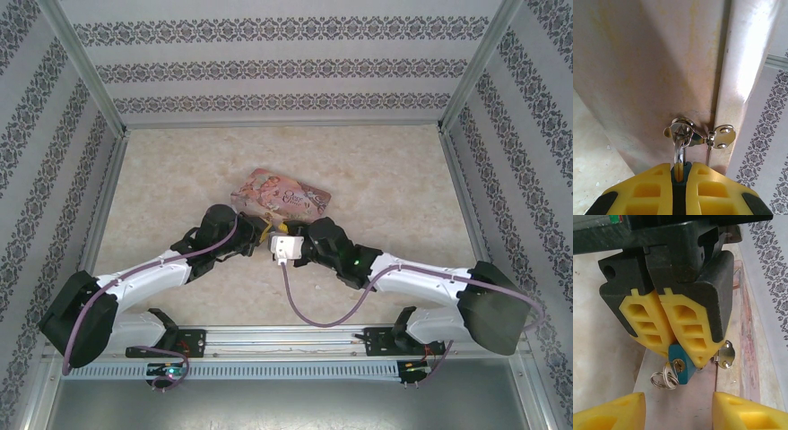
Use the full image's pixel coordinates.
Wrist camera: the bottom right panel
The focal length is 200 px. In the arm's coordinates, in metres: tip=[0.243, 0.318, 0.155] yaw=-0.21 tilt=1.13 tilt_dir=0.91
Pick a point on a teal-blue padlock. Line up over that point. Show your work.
Teal-blue padlock: at (681, 364)
Going straight down, the gripper lands at: (573, 419)
Offset right in the picture ≈ 0.011 m
Offset up in the picture ≈ 0.023 m
Picture right, in the arm's axes = (cos(yaw), sin(yaw)) = (cos(-0.21), sin(-0.21)) = (0.978, -0.208)
Picture up, in the arm's axes = (-sin(yaw), cos(yaw)) = (0.208, 0.978)
Move = offset right × picture right + offset up × picture up = 0.011 × (0.978, -0.208) + 0.023 × (0.208, 0.978) = (0.016, 0.020) m
Goal = tip + move = (0.243, 0.318) + (0.016, 0.020) = (0.259, 0.338) m
Distance to move = √(0.016² + 0.020²) = 0.026 m
Lined up already (within 0.02 m)? 0.026 ≥ 0.02, so no
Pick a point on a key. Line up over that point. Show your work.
Key: at (669, 373)
Going straight down, the gripper lands at: (573, 419)
Offset right in the picture ≈ 0.010 m
Offset up in the picture ≈ 0.020 m
Picture right, in the arm's axes = (cos(yaw), sin(yaw)) = (cos(-0.21), sin(-0.21)) = (0.978, -0.208)
Picture up, in the arm's axes = (-sin(yaw), cos(yaw)) = (0.208, 0.978)
Move = offset right × picture right + offset up × picture up = 0.010 × (0.978, -0.208) + 0.020 × (0.208, 0.978) = (0.014, 0.017) m
Goal = tip + move = (0.243, 0.318) + (0.014, 0.017) = (0.257, 0.335) m
Distance to move = √(0.014² + 0.017²) = 0.022 m
Lined up already (within 0.02 m)? 0.022 ≥ 0.02, so no
